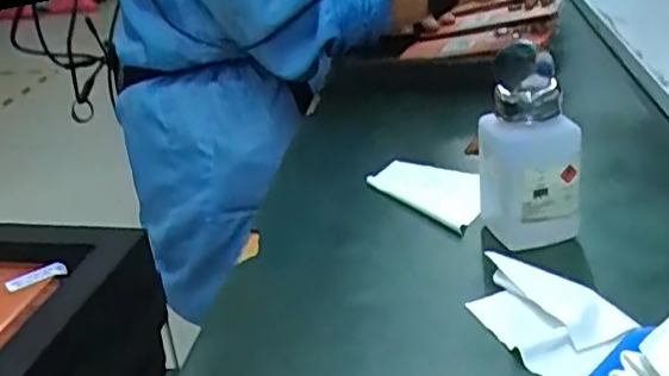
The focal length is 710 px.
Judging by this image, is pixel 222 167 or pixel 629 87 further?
pixel 222 167

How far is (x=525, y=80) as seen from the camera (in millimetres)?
431

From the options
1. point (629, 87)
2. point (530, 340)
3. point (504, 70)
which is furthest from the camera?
point (629, 87)

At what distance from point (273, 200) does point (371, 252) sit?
0.299 ft

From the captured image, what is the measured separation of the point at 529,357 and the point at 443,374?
0.149ft

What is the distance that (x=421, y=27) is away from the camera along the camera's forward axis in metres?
0.861

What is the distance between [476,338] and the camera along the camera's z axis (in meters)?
0.392

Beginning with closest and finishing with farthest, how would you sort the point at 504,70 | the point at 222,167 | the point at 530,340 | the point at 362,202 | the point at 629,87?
the point at 530,340, the point at 504,70, the point at 362,202, the point at 629,87, the point at 222,167

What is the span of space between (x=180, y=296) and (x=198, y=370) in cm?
67.8

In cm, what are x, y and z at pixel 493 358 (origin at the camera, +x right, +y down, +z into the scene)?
(8.5, 9.1, 37.6)

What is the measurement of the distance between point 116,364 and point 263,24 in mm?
463

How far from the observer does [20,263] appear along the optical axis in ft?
1.232

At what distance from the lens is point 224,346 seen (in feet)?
1.315

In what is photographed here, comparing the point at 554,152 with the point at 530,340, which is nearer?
the point at 530,340

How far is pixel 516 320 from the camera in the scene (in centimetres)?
38.9

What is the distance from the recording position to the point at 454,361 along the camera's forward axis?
0.383 m

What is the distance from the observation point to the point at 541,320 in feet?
1.256

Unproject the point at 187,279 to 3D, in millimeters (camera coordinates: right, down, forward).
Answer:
(-211, 131, 1016)

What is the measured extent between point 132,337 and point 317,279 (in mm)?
126

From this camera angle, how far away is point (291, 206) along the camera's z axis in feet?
1.663

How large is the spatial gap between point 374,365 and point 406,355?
0.076ft

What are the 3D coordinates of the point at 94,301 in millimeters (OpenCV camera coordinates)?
(-109, 51, 320)

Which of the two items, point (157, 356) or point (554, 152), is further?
point (554, 152)
